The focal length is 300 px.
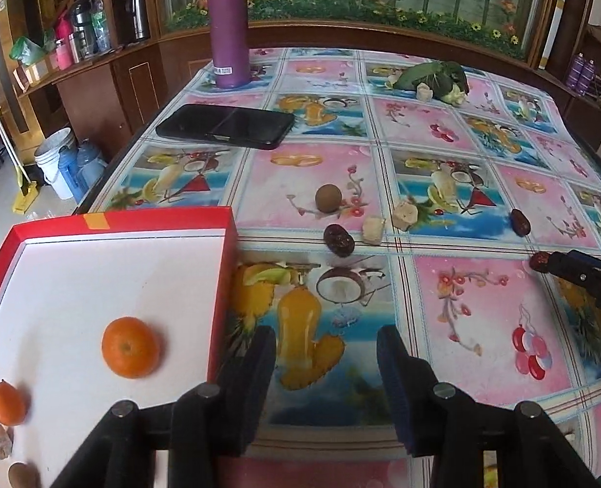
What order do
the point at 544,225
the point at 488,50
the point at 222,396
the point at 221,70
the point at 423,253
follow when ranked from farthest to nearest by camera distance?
the point at 488,50, the point at 221,70, the point at 544,225, the point at 423,253, the point at 222,396

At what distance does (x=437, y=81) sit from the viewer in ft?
1.323

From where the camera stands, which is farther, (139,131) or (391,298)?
(139,131)

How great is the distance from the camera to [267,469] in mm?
128

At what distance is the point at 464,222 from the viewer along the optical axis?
0.246m

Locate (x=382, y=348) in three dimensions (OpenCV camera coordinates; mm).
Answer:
(30, 39, 103)

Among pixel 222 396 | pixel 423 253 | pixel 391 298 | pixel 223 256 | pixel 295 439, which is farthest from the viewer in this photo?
pixel 423 253

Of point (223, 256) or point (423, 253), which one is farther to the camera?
point (423, 253)

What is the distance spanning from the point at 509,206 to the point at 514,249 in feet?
0.212

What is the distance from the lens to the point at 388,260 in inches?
8.68

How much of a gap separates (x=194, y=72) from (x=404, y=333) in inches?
56.55

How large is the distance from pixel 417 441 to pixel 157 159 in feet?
1.159

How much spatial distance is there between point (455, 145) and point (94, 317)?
41.6cm

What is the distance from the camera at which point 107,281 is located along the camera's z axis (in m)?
0.192

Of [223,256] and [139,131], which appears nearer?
[223,256]

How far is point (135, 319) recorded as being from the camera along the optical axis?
0.482 ft

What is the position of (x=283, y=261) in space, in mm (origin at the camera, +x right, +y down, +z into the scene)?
(-12, 13, 221)

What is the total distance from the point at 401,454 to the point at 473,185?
10.59 inches

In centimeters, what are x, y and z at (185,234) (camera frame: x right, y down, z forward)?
(-8.6, -0.8, 21.4)

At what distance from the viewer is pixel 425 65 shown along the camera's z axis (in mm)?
427

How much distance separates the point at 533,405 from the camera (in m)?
0.054

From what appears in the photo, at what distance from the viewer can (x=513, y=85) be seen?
0.460 meters

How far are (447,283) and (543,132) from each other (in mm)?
469
